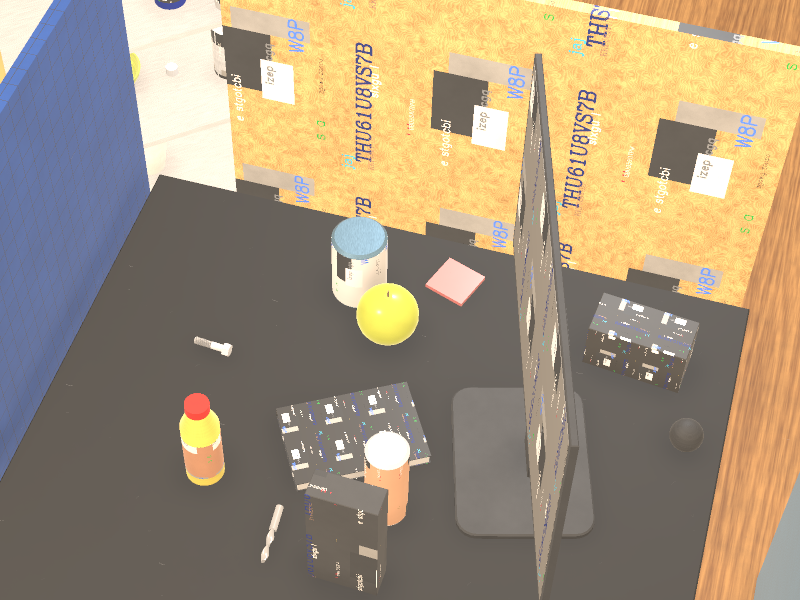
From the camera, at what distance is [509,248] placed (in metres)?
2.68

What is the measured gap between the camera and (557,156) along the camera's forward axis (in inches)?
97.66

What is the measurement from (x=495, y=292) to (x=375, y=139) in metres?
0.49

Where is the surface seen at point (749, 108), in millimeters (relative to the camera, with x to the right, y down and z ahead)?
(500, -274, 2299)

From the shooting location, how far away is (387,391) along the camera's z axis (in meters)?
2.06

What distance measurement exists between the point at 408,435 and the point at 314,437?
0.386 ft

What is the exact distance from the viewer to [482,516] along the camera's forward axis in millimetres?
1951

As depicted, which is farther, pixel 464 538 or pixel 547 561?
pixel 464 538

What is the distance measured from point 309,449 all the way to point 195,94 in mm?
1220

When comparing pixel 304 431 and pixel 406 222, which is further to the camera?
pixel 406 222

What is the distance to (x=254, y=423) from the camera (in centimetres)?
204.1

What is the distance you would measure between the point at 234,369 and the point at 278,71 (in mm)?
612

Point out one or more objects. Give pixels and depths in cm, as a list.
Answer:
- bottle [201, 441]: 190.5 cm
- box [640, 342]: 204.3 cm

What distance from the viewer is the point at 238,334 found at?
2.13m

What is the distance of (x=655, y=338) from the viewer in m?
2.05

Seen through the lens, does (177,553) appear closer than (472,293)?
Yes

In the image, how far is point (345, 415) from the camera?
2.03m

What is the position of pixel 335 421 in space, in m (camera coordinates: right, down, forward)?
(-0.081, 0.153, 2.026)
